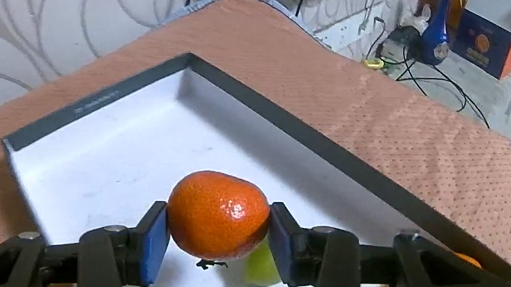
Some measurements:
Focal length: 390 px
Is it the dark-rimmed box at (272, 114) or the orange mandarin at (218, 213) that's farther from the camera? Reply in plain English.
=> Between the dark-rimmed box at (272, 114) and the orange mandarin at (218, 213), the object deeper in the scene is the dark-rimmed box.
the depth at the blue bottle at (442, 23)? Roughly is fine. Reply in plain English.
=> The blue bottle at (442, 23) lies at roughly 103cm from the camera.
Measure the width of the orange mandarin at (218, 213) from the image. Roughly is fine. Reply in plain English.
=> The orange mandarin at (218, 213) is roughly 4cm across.
